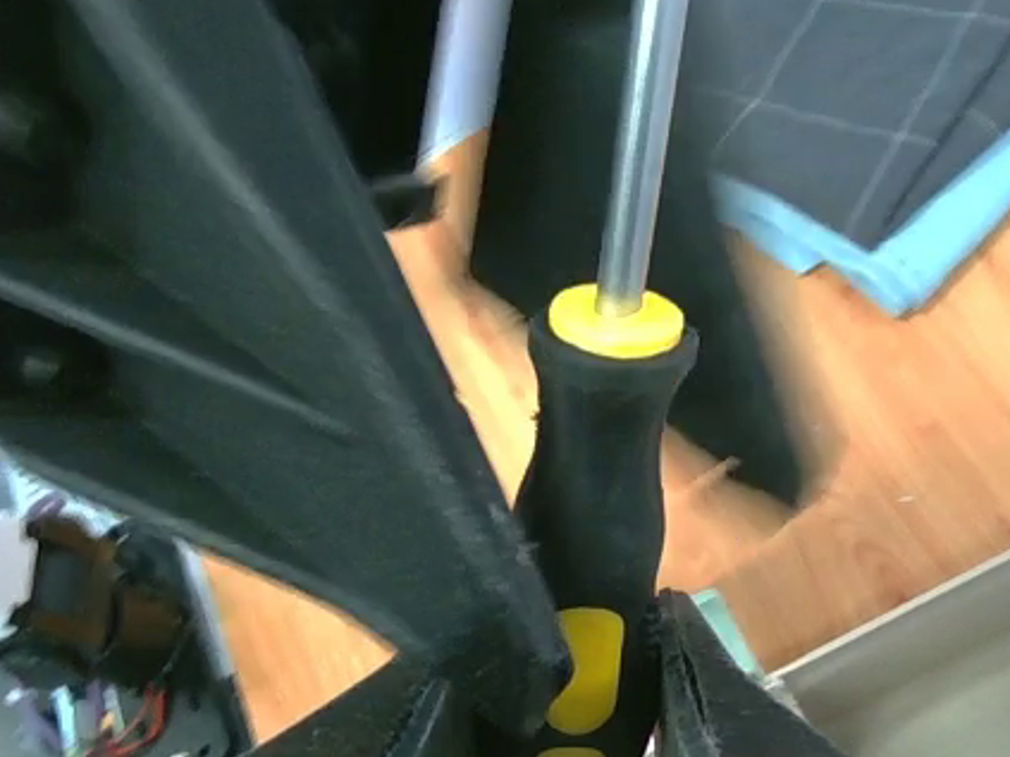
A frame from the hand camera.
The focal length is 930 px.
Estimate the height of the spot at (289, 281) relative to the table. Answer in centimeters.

44.5 centimeters

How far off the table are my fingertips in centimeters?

36.7 centimeters

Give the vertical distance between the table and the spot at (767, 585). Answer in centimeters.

0.0 centimeters

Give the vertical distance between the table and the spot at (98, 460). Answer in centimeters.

42.6 centimeters

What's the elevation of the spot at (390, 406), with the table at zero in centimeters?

43.7 centimeters

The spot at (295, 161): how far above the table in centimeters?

45.0 centimeters

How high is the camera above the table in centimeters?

50.5 centimeters

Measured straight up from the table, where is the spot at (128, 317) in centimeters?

44.0 centimeters

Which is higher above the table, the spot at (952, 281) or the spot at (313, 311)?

the spot at (313, 311)

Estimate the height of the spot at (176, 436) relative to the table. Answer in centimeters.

42.3 centimeters

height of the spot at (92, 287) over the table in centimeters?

44.1 centimeters

